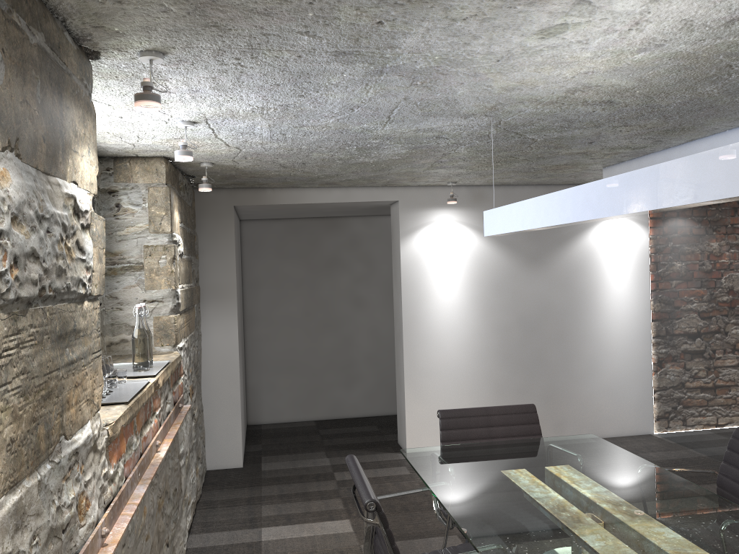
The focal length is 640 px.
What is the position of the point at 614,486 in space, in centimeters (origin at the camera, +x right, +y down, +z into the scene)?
(86, 74, 225)

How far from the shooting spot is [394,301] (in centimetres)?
541

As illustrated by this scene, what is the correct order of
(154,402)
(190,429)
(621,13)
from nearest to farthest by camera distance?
(621,13) → (154,402) → (190,429)

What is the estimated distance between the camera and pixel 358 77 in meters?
2.16

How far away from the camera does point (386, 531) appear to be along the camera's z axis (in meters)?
1.85

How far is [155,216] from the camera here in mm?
3474

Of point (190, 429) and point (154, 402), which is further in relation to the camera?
point (190, 429)

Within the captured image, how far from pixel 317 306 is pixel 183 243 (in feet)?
8.19

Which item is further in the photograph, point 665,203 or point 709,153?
point 665,203

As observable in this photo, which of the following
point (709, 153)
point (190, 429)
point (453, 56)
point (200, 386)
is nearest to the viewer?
point (709, 153)

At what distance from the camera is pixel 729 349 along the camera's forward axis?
457 cm

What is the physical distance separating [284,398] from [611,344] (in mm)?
3094

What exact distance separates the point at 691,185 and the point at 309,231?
5.07 m

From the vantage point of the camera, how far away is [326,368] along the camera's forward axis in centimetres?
639

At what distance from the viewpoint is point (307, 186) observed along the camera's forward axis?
4928 millimetres

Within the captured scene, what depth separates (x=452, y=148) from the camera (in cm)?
353

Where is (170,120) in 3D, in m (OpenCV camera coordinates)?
(-0.83, -0.66, 2.68)

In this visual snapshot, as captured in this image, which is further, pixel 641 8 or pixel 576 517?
pixel 576 517

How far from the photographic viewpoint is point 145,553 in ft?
7.97

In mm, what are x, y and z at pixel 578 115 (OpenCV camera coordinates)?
(927, -716, 2840)

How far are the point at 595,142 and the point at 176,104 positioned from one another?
88.0 inches

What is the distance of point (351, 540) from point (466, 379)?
2000 mm

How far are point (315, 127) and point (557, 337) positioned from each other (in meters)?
3.27
